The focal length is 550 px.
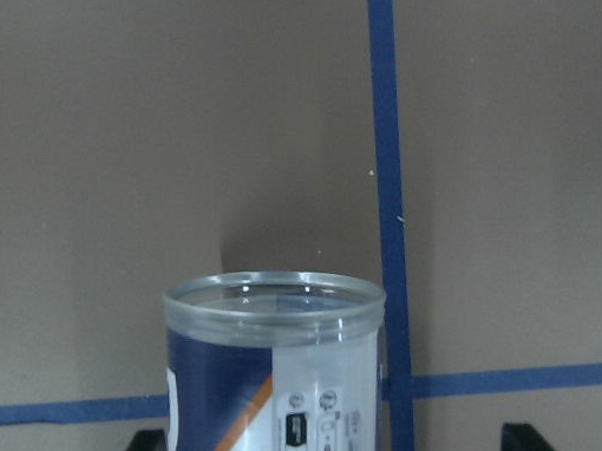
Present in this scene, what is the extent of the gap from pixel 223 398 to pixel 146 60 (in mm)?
136

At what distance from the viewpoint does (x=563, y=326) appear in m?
0.236

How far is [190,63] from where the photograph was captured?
0.221 metres

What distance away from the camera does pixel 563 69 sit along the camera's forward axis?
229mm

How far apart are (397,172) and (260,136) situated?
5.8 centimetres

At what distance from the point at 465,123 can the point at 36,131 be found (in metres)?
0.175

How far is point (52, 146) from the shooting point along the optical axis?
220 mm

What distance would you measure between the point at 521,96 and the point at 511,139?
1.8 cm

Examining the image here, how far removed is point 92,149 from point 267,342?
114 mm

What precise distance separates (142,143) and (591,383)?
0.216 meters

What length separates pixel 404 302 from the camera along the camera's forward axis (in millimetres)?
232

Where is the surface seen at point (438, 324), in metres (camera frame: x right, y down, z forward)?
(0.058, 0.042, 0.233)

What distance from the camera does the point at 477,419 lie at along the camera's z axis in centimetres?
23.7

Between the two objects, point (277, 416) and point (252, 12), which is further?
point (252, 12)

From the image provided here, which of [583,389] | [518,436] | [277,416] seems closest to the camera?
[518,436]

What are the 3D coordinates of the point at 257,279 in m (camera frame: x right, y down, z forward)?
(-0.018, 0.022, 0.227)

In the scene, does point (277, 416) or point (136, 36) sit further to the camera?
point (136, 36)

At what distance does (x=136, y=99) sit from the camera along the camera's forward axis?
0.723 ft

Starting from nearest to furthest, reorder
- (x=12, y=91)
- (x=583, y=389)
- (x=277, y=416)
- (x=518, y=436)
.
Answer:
(x=518, y=436)
(x=277, y=416)
(x=12, y=91)
(x=583, y=389)

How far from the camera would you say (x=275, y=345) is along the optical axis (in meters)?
0.164

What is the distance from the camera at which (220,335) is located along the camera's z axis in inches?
6.64

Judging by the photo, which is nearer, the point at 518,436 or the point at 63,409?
the point at 518,436

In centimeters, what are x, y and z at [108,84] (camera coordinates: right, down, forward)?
(-7.7, -5.7, 21.9)
